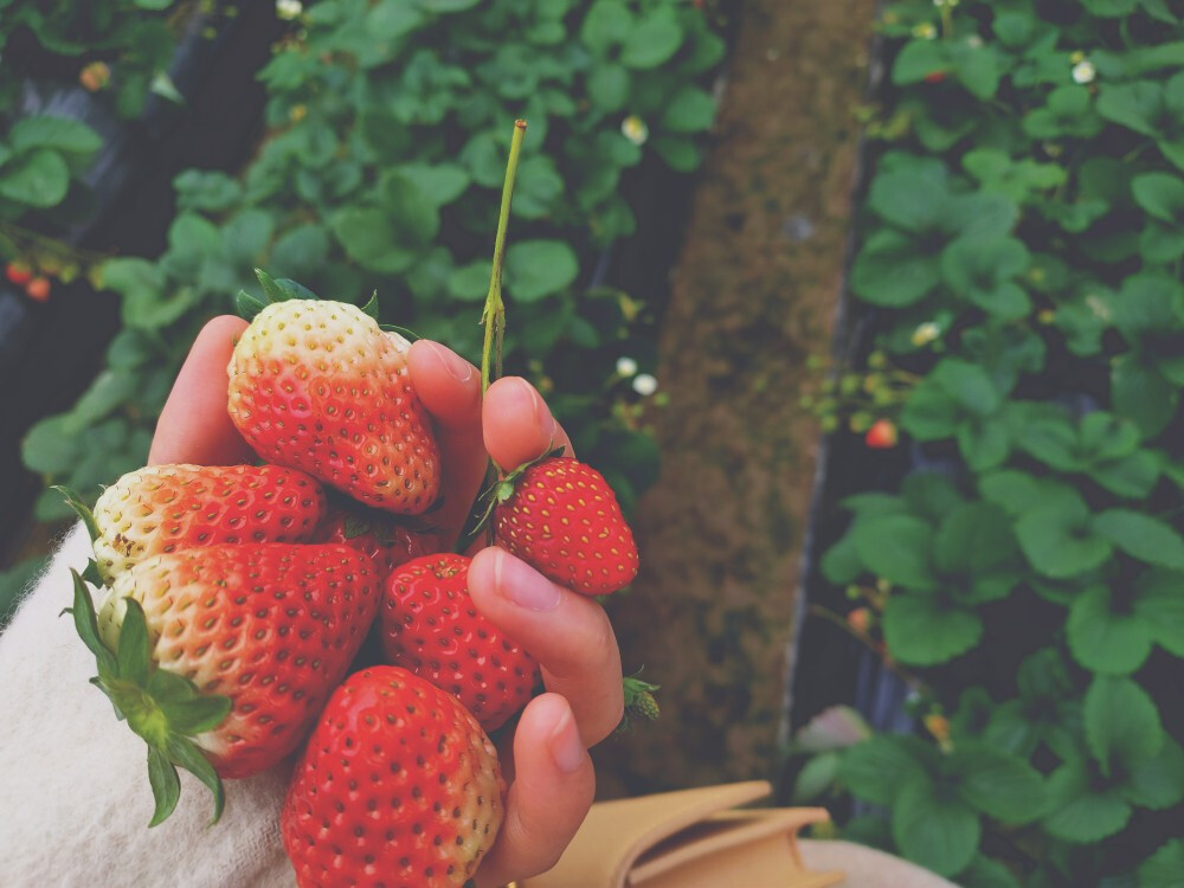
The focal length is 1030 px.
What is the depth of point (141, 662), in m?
0.15
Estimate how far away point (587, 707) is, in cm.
18.1
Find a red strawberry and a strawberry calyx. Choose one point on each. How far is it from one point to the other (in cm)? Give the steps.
Red strawberry: at (227, 652), depth: about 16.1 cm
Strawberry calyx: at (153, 703), depth: about 15.7 cm
Gap in the image plane: about 1.2 cm
Depth gap = 16.1 - 15.7 = 0.4 cm
Total distance = sqrt(gap in the image plane^2 + depth gap^2) = sqrt(1.2^2 + 0.4^2) = 1.3 cm
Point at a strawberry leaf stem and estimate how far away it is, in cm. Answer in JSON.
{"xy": [495, 277], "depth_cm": 18.0}
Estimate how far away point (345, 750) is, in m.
0.16
